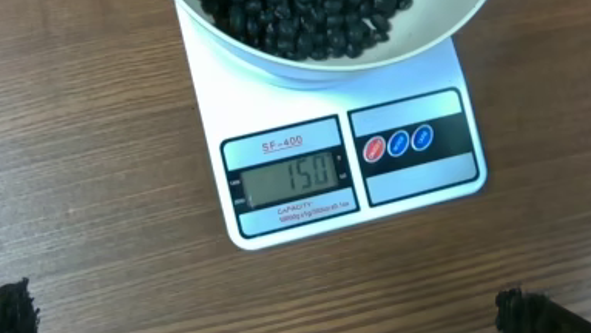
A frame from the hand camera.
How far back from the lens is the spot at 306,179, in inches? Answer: 10.9
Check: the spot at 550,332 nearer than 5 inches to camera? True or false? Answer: True.
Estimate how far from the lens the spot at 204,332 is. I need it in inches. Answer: 11.1
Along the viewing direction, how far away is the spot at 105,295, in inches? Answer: 10.9
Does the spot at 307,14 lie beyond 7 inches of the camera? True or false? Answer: True.
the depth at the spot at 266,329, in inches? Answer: 11.2
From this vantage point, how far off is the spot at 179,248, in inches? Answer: 11.2
